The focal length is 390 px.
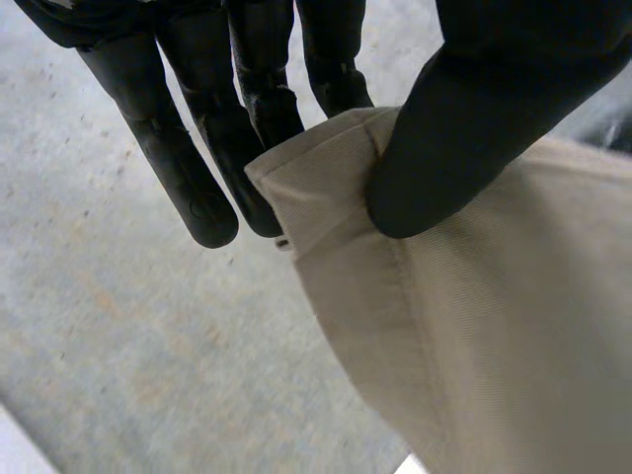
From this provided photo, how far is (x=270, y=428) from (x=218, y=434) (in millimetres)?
90

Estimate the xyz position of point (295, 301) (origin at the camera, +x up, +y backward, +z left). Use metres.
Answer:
(-0.118, -0.748, 0.041)

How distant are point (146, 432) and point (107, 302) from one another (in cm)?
23.7

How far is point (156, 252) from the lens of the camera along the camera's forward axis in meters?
0.732

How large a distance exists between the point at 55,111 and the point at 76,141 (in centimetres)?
8.0

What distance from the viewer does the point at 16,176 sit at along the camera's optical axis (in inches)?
28.62

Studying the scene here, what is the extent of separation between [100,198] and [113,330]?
0.823ft

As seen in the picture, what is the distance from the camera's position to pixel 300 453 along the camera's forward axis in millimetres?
685

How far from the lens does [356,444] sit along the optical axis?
701 mm

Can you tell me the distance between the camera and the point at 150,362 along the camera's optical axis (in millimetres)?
685

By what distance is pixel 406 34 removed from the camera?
946 mm

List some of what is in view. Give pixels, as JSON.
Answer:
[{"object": "beige garment", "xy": [474, 326]}]

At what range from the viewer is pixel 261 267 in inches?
29.71

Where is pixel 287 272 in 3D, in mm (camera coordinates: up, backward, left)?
(-62, -760, 57)

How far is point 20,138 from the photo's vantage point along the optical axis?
2.439 feet
